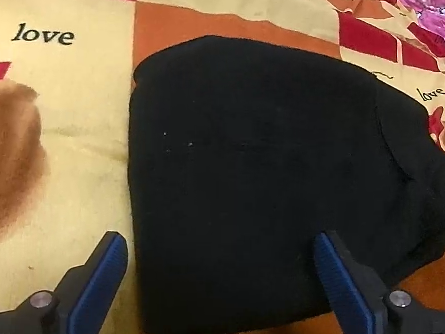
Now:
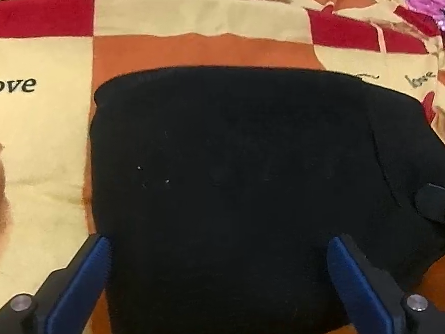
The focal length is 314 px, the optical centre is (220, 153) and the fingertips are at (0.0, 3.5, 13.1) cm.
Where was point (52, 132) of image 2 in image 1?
[92, 87]
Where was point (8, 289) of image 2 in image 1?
[40, 245]
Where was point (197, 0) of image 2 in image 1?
out of view
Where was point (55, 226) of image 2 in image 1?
[98, 182]
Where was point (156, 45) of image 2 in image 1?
[198, 20]
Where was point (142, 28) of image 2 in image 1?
[186, 1]
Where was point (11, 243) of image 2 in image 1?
[47, 195]
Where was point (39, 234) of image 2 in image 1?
[79, 188]
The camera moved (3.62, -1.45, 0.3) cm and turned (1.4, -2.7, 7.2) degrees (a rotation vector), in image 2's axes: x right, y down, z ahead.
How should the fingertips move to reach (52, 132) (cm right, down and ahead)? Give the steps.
Match in image 1: (92, 87)
Lens distortion: too large to triangulate
Depth by eye ≈ 19.4 cm
Right of the camera ≈ -11.6 cm
Down from the camera ≈ -1.4 cm
Offset = (right, down, depth) − fingertips = (-11.6, -1.4, 19.4) − (0.0, 3.5, 13.1) = (-11.6, -4.9, 6.3) cm
Is that point where the fingertips would close? no
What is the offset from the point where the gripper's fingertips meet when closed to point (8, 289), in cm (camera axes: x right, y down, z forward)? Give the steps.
Match in image 1: (40, 245)
Lens distortion: too large to triangulate
Depth by eye ≈ 11.6 cm
Right of the camera ≈ -10.3 cm
Down from the camera ≈ 6.6 cm
Offset = (right, down, depth) − fingertips = (-10.3, 6.6, 11.6) − (0.0, 3.5, 13.1) = (-10.3, 3.1, -1.5) cm
Is that point where the fingertips would close? no
